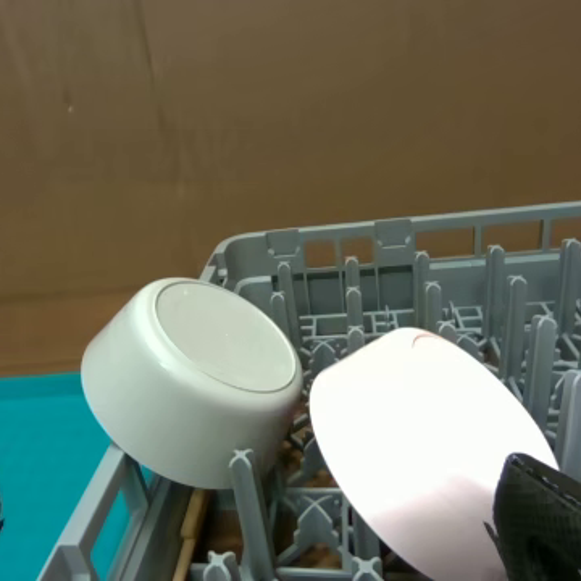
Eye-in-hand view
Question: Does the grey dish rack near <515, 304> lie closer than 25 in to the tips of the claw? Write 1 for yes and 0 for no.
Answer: 1

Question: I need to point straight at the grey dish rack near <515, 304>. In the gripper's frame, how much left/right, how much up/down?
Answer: right by 7.3 in and down by 3.5 in

